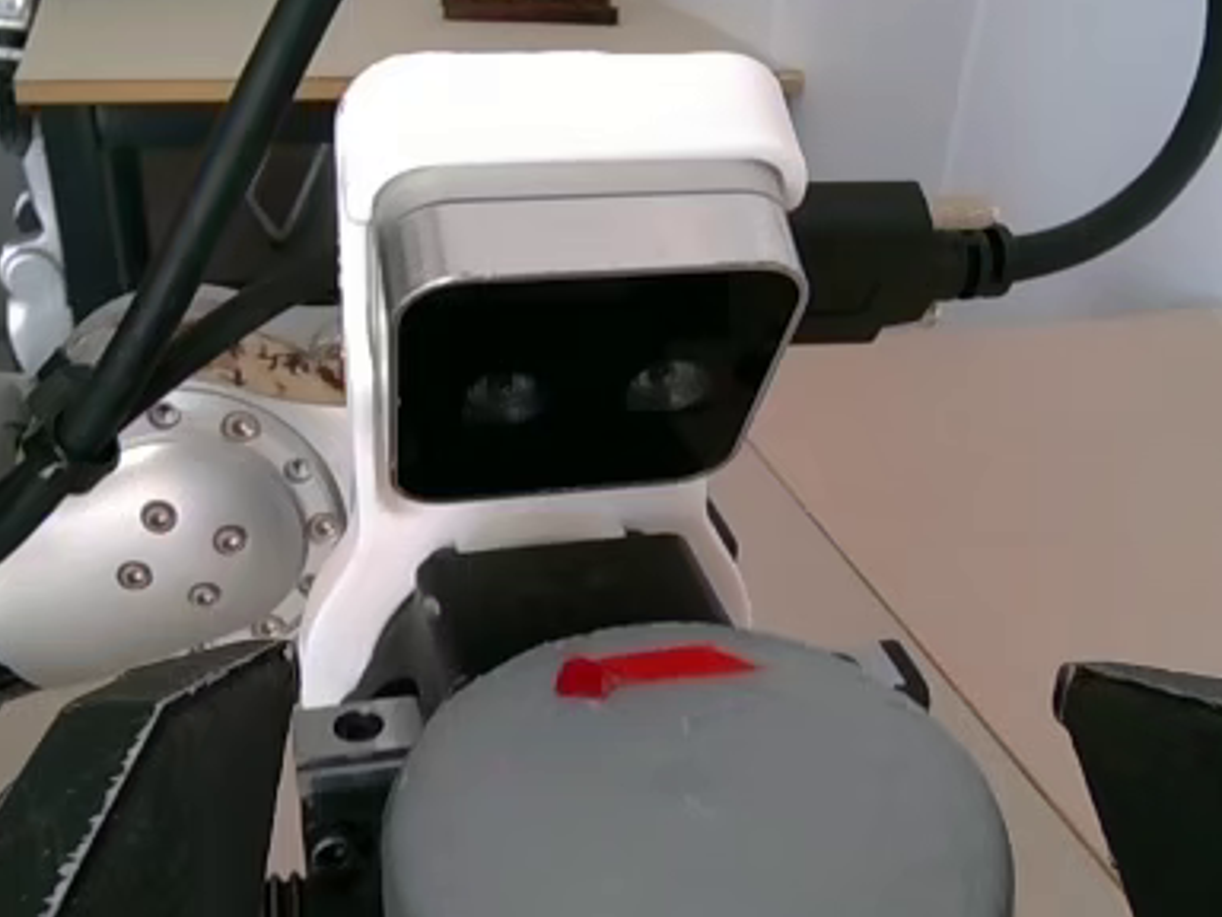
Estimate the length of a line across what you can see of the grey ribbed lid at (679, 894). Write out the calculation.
Real size ~ 4.4 cm
Endpoints: (389, 894), (1010, 894)
Size in the image = 1010 - 389 = 621 px
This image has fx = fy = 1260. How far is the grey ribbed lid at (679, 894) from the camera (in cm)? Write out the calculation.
Depth = focal length * real size / size in the image = 1260 * 4.4 / 621 = 8.9 cm
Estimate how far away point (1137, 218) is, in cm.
15.3
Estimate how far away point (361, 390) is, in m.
0.132
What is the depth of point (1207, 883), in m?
0.082
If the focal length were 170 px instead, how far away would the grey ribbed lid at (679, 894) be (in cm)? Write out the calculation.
Depth = focal length * real size / size in the image = 170 * 4.4 / 621 = 1.2 cm
